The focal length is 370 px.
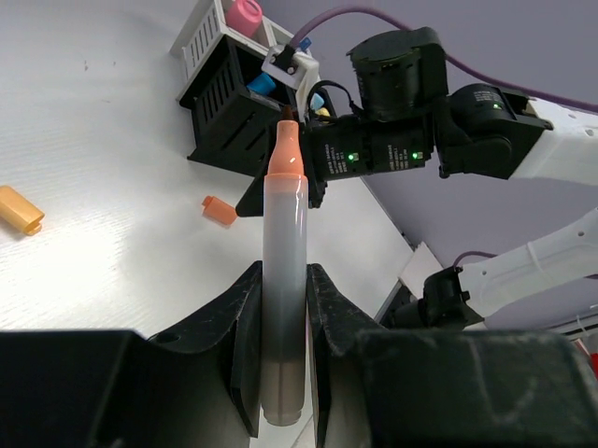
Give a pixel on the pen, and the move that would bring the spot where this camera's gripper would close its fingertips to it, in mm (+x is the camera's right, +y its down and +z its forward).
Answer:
(284,252), offset (0, -9, -32)

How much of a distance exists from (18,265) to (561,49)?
809mm

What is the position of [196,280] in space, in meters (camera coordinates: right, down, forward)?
(-0.117, 0.057, 0.407)

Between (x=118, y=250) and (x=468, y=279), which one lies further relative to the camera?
(x=468, y=279)

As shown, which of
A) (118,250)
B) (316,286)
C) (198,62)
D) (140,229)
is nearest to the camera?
(316,286)

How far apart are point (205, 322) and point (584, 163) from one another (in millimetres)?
377

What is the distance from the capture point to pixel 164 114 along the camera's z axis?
1.636ft

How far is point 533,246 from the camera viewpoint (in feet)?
1.506

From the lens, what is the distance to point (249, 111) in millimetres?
436

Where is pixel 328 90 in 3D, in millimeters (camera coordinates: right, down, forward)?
(61, -316, 827)

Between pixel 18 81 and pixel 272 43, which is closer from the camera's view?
pixel 18 81

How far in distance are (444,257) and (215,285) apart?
1.956ft

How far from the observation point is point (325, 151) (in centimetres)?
34.6

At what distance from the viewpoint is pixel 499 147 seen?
0.300 m

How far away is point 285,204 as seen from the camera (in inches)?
4.62

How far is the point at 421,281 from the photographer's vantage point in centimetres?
74.9

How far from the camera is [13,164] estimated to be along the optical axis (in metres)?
0.335

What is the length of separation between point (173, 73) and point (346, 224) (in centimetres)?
37.9
